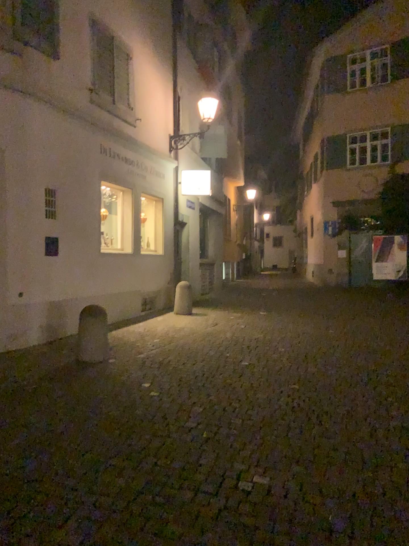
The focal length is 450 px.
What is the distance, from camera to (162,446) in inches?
133

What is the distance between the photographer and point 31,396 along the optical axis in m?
4.26

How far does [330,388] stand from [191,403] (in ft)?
5.00

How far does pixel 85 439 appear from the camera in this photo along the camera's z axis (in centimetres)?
346

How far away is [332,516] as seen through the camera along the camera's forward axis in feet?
8.41

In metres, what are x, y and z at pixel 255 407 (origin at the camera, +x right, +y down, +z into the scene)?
(0.48, 1.31, 4.22)

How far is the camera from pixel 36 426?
3.64 m

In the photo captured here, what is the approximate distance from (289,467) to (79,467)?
143 cm

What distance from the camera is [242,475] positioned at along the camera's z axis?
9.76 feet

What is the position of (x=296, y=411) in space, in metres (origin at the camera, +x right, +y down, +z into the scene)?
(0.84, 1.31, 4.12)

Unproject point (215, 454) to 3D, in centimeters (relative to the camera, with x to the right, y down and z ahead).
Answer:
(8, 135, 327)

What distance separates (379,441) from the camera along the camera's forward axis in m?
3.54

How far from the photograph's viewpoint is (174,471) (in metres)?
3.01

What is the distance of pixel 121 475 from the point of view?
116 inches
